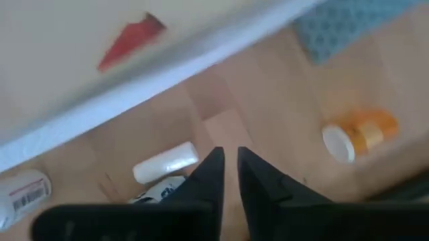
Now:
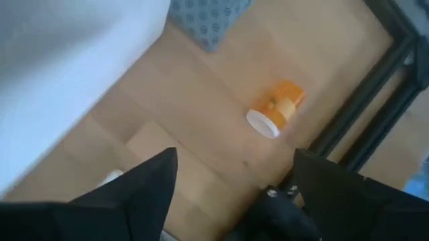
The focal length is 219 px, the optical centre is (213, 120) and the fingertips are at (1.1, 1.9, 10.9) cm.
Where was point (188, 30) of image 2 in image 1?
[303, 37]
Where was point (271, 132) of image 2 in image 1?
[345, 155]
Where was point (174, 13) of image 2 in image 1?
[298, 16]
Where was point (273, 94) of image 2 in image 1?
[357, 120]
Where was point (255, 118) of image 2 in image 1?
[334, 136]
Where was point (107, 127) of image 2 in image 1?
[194, 101]
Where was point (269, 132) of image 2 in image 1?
[343, 154]
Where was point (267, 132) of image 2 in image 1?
[340, 155]
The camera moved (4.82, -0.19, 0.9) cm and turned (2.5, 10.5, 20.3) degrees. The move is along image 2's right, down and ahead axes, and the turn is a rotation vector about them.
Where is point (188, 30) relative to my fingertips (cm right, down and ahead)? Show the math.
In image 1: (303, 37)
Lens distortion: small
With the camera's turn undone = (303, 37) rotated by (-2.5, -10.5, -20.3) degrees = (229, 33)
Shift in x = 229 - 188 = 41 px
Pixels from centre = 229 - 213 = 16 px
Depth = (focal length * move right - pixels from centre * move ahead) / shift = (219 * 4.82 - 16 * 0.9) / 41 = (1055.58 - 14.4) / 41 = 1041.18 / 41 = 25.4 cm
Right of the camera = (x - centre x) * depth / focal length = (188 - 213) * 25.4 / 219 = -2.9 cm
Down from the camera = (y - centre y) * depth / focal length = (30 - 120) * 25.4 / 219 = -10.4 cm
From the fingertips = (right, down, depth) - fingertips = (-2.9, -10.4, 25.4) - (1.1, 1.9, 10.9) = (-4.0, -12.3, 14.5) cm
Would the fingertips close on that exact spot? no
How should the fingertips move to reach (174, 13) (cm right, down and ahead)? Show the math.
In image 1: (298, 16)
Lens distortion: small
With the camera's turn undone = (298, 16) rotated by (-2.5, -10.5, -20.3) degrees = (217, 16)
Shift in x = 217 - 174 = 43 px
Pixels from centre = 217 - 213 = 4 px
Depth = (focal length * move right - pixels from centre * move ahead) / shift = (219 * 4.82 - 4 * 0.9) / 43 = (1055.58 - 3.6) / 43 = 1051.98 / 43 = 24.5 cm
Right of the camera: about -4.5 cm
Down from the camera: about -12.1 cm
From the fingertips = (right, down, depth) - fingertips = (-4.5, -12.1, 24.5) - (1.1, 1.9, 10.9) = (-5.6, -14.0, 13.6) cm
Would the fingertips close on that exact spot? no
